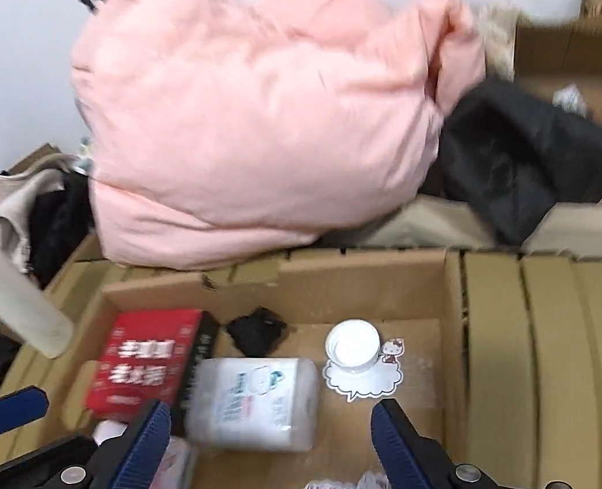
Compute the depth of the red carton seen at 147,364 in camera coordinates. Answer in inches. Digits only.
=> 10.5
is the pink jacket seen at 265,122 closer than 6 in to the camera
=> No.
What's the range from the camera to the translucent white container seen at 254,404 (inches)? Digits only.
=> 8.1
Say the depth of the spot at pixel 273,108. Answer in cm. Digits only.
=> 27.0
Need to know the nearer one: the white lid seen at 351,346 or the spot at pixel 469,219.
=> white lid seen at 351,346
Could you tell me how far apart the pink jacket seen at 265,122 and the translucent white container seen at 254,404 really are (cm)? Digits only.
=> 20.9
